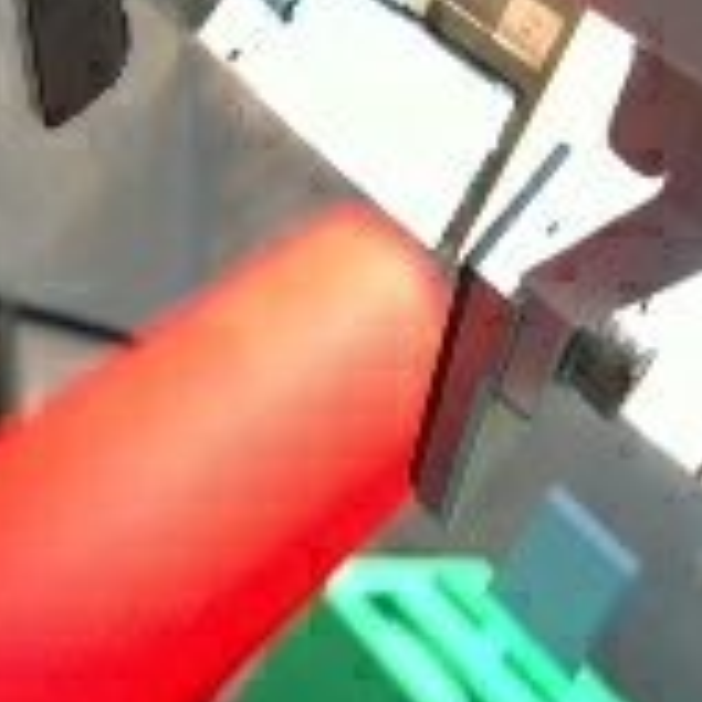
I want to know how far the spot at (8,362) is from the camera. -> 0.186 m
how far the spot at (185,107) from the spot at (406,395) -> 0.534 m
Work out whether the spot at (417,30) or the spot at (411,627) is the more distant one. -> the spot at (417,30)
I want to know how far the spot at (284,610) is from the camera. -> 0.148 m
